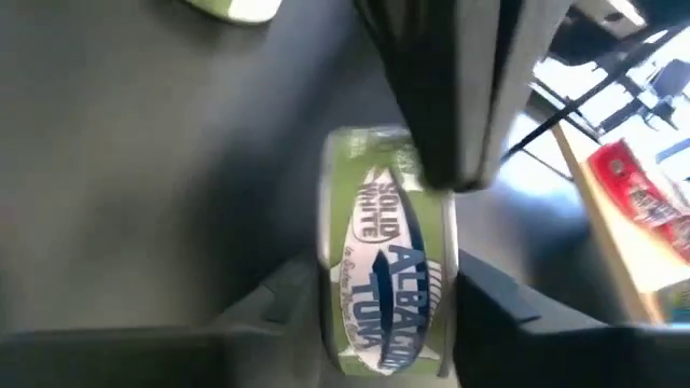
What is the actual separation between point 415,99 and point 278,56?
17.7 centimetres

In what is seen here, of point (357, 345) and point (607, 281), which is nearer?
point (357, 345)

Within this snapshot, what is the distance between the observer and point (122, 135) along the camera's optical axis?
14.3cm

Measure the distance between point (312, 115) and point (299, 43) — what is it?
0.071m

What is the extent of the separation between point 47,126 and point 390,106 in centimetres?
21.0

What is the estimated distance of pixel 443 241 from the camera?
83mm

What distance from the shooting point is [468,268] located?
83 mm

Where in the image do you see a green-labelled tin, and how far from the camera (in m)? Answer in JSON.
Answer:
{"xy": [388, 264], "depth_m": 0.083}

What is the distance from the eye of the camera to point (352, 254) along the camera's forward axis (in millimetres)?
85

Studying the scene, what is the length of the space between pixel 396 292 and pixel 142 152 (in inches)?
4.76

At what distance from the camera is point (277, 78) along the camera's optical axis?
217 mm

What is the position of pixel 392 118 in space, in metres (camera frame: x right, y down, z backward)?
(0.033, -0.059, -0.267)

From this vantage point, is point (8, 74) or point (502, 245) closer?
point (8, 74)

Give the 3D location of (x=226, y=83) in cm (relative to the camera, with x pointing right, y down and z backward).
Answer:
(-6.7, -6.1, -19.1)

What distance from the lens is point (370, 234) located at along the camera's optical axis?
8.5 centimetres

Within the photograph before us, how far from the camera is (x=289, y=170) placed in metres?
0.182

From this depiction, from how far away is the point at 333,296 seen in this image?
8.5 centimetres

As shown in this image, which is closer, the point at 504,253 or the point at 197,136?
the point at 197,136
